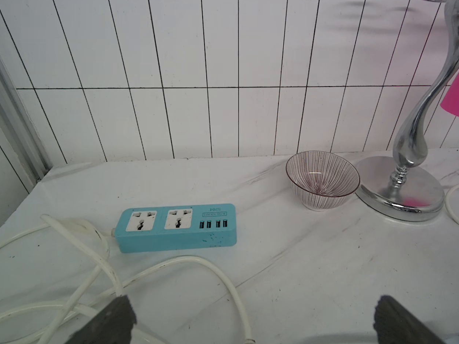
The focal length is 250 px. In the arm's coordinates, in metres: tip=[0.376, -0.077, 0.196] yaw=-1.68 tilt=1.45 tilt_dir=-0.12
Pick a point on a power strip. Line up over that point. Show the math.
Power strip: at (152, 229)
Going straight down, the gripper lands: below the picture
Gap right in the picture ≈ -0.114 m
Gap up in the picture ≈ 0.171 m
Picture right, in the arm's axes = (cos(yaw), sin(yaw)) = (cos(-1.68), sin(-1.68)) = (-0.109, -0.994)
Picture up, in the arm's axes = (-sin(yaw), cos(yaw)) = (0.994, -0.109)
Move = gap right * picture right + gap up * picture up = -0.114 * (-0.109, -0.994) + 0.171 * (0.994, -0.109) = (0.182, 0.095) m
Target = tip + move = (0.376, -0.077) + (0.182, 0.095) = (0.558, 0.018) m
Distance to move = sqrt(0.182^2 + 0.095^2) = 0.205 m
Lined up before moving (within 0.02 m)? 0.205 >= 0.02, so no
